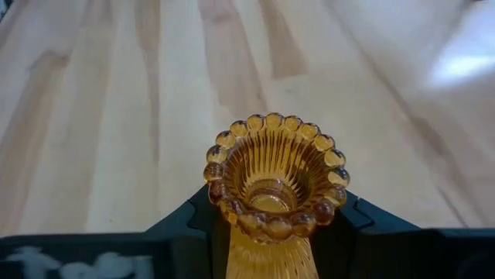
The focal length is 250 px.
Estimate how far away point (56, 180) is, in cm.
17.5
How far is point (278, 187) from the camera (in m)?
0.10
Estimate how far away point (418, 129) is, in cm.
18.1
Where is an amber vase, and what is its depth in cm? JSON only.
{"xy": [275, 173], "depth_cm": 9.9}
